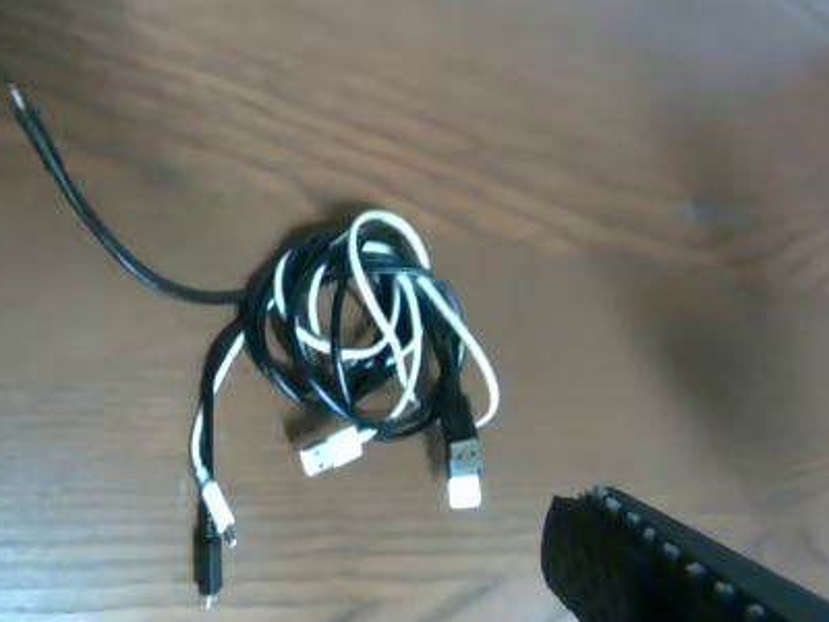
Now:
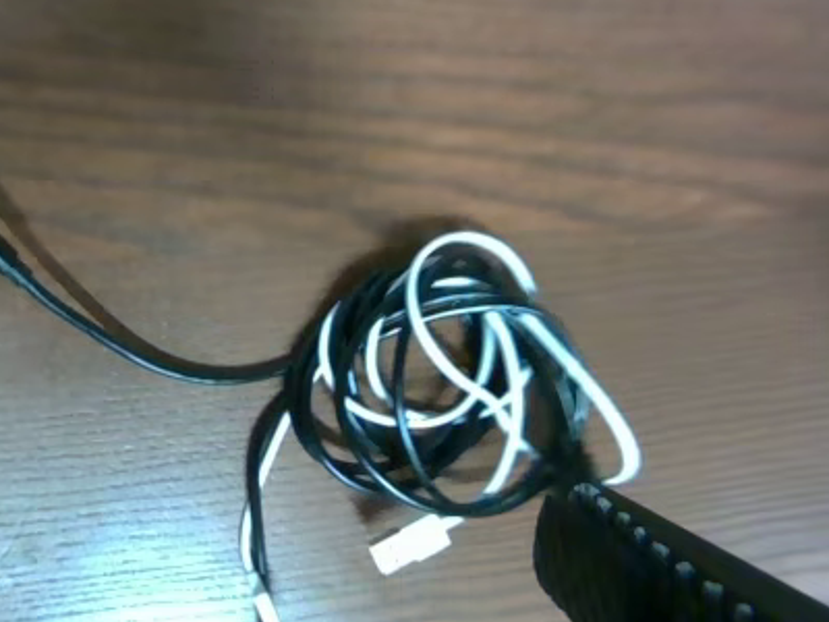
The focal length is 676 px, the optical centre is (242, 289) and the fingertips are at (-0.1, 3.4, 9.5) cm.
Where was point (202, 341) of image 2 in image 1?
[177, 264]
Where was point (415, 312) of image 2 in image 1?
[356, 261]
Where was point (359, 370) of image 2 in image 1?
[303, 306]
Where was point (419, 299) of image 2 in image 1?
[358, 253]
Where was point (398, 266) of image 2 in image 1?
[336, 230]
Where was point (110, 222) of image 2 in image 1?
[116, 149]
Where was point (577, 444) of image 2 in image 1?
[457, 386]
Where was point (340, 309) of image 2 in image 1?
[291, 256]
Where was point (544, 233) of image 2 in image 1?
[435, 232]
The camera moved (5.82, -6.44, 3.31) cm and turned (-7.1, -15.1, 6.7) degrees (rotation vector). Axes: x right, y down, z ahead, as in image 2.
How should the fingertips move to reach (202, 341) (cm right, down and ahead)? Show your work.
Match in image 1: (177, 264)
Lens distortion: small
With the camera's turn undone = (177, 264) rotated by (7.1, 15.1, -6.7) degrees = (349, 176)
Disparity in y = 176 − 341 = -165 px
Pixels from centre = 176 − 289 = -113 px
Depth = (focal length × move down − pixels from centre × move ahead) ÷ disparity = (676 × (-6.44) − (-113) × 3.31) ÷ (-165) = (-4353.44 − (-374.03)) ÷ (-165) = -3979.41 ÷ (-165) = 24.1 cm
Right of the camera = (x − centre x) × depth ÷ focal length = (202 − 242) × 24.1 ÷ 676 = -1.4 cm
Down from the camera = (y − centre y) × depth ÷ focal length = (341 − 289) × 24.1 ÷ 676 = 1.9 cm
Offset = (right, down, depth) − fingertips = (-1.4, 1.9, 24.1) − (-0.1, 3.4, 9.5) = (-1.3, -1.5, 14.6) cm
Between the fingers? no
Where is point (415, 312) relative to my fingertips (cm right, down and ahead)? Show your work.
Match in image 1: (356, 261)
Lens distortion: small
With the camera's turn undone = (356, 261) rotated by (7.1, 15.1, -6.7) degrees = (546, 144)
Disparity in y = 144 − 312 = -168 px
Pixels from centre = 144 − 289 = -145 px
Depth = (focal length × move down − pixels from centre × move ahead) ÷ disparity = (676 × (-6.44) − (-145) × 3.31) ÷ (-168) = (-4353.44 − (-479.95)) ÷ (-168) = -3873.49 ÷ (-168) = 23.1 cm
Right of the camera = (x − centre x) × depth ÷ focal length = (415 − 242) × 23.1 ÷ 676 = 5.9 cm
Down from the camera = (y − centre y) × depth ÷ focal length = (312 − 289) × 23.1 ÷ 676 = 0.8 cm
Offset = (right, down, depth) − fingertips = (5.9, 0.8, 23.1) − (-0.1, 3.4, 9.5) = (6.0, -2.6, 13.6) cm
Between the fingers? no
